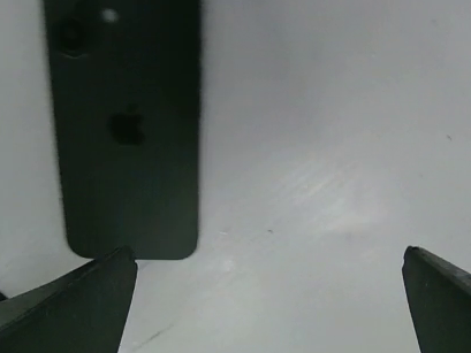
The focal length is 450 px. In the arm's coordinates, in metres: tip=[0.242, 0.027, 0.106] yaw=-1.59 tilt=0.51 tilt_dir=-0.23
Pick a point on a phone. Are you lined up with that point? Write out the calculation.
Phone: pixel (123, 22)
Going straight down, the gripper lands at: (249, 167)
Error right in the picture ≈ -0.055 m
Error up in the picture ≈ 0.072 m
Picture right, in the arm's axes = (cos(yaw), sin(yaw)) = (cos(-1.59), sin(-1.59)) = (-0.019, -1.000)
Picture up, in the arm's axes = (-sin(yaw), cos(yaw)) = (1.000, -0.019)
Move = error right × picture right + error up × picture up = -0.055 × (-0.019, -1.000) + 0.072 × (1.000, -0.019) = (0.073, 0.054) m
Goal = tip + move = (0.242, 0.027) + (0.073, 0.054) = (0.315, 0.081) m
Distance to move = √(0.073² + 0.054²) = 0.091 m
Lined up (within 0.02 m)? 0.091 ≥ 0.02, so no
